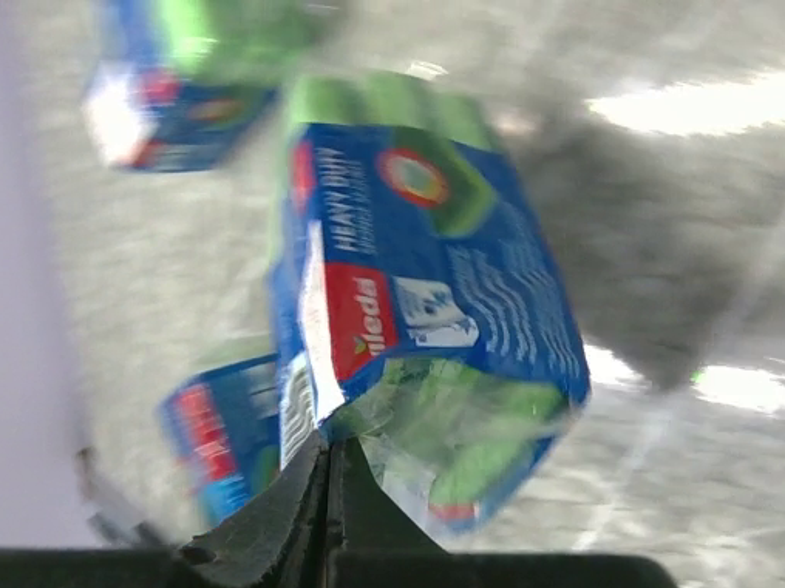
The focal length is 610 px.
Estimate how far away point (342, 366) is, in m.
0.121
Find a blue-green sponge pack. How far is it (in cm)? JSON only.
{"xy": [427, 335], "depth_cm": 12.8}
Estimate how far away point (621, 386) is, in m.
0.213
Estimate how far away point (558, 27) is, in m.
0.200
